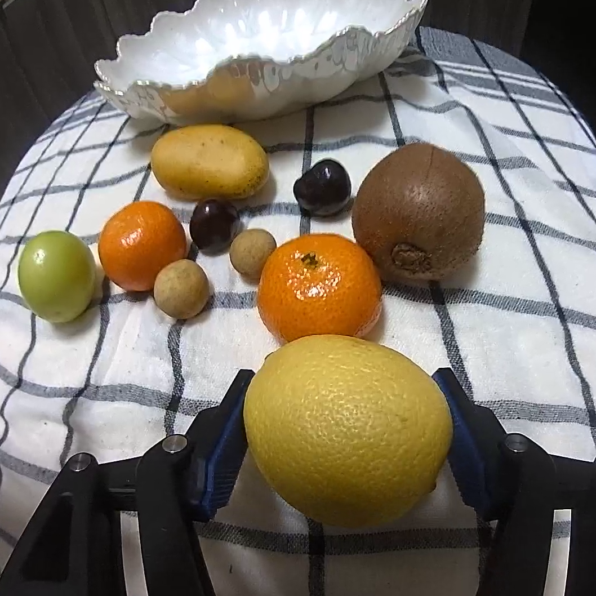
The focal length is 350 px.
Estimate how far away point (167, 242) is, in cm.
14.5
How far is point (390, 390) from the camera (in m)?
0.078
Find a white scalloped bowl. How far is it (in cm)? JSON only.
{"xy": [221, 77], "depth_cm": 15.3}
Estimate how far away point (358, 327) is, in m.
0.121
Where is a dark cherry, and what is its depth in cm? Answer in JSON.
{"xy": [321, 191], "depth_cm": 16.4}
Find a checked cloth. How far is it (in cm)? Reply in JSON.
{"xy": [569, 329], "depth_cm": 13.8}
